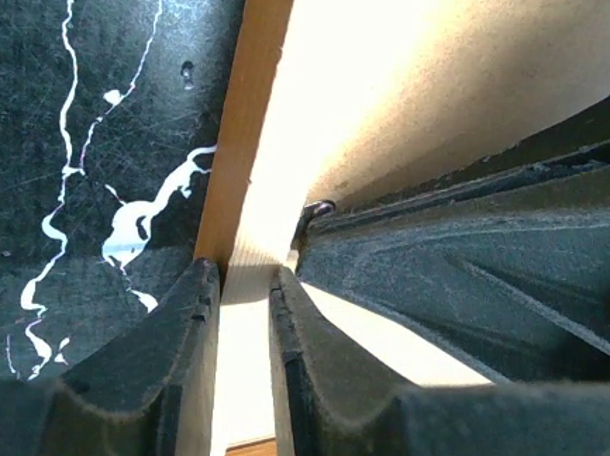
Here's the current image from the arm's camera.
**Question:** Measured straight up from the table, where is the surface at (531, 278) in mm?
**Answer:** ~50 millimetres

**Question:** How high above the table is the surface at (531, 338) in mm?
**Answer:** ~54 millimetres

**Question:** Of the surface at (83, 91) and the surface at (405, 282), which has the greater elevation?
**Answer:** The surface at (405, 282)

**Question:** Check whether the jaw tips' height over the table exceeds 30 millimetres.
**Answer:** No

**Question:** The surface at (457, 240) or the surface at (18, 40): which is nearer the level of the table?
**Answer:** The surface at (18, 40)

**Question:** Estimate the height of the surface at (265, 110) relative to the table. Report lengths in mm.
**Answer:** ~15 millimetres

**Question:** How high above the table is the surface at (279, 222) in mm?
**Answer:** ~17 millimetres

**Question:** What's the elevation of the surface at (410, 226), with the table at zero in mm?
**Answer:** ~34 millimetres

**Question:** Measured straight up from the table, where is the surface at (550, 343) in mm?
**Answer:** ~56 millimetres

